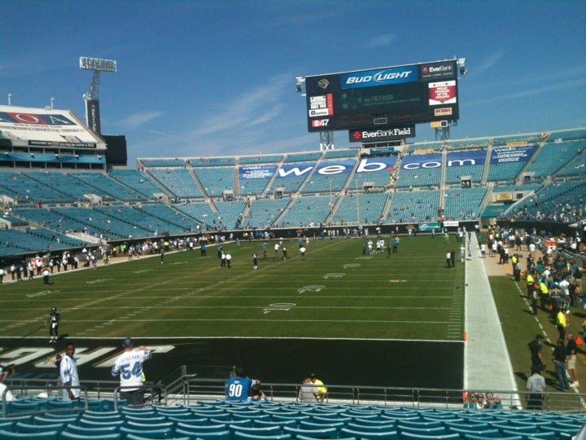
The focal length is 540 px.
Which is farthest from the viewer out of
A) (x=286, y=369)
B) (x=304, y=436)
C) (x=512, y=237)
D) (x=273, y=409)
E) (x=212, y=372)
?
(x=512, y=237)

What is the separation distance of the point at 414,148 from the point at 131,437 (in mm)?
77422

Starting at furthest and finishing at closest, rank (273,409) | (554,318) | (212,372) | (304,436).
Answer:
(554,318)
(212,372)
(273,409)
(304,436)

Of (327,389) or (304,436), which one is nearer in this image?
(304,436)

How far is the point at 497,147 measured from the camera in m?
73.7

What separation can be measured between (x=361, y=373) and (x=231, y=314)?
29.7ft

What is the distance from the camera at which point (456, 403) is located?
463 inches

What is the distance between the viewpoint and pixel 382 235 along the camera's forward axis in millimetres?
59469

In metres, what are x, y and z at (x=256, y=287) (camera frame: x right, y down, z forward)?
(-1.86, 3.45, 27.64)

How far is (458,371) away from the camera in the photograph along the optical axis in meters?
13.5

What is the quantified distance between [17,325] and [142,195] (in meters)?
49.6

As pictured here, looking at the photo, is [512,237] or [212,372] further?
[512,237]

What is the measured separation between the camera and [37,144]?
6325 cm

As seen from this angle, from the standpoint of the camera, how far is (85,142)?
6900 centimetres

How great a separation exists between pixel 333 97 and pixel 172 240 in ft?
92.1

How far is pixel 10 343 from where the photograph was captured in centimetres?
1875

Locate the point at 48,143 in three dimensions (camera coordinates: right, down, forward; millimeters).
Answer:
(-29297, -9213, 64375)

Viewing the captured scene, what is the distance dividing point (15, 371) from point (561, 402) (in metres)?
13.9

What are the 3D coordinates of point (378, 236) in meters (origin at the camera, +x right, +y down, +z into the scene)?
(8.96, 1.76, 56.62)

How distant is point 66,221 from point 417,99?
42928 mm

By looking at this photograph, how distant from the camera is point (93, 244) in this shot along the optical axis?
48.0 metres

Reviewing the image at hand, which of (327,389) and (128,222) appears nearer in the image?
(327,389)

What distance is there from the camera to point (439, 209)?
63125 millimetres
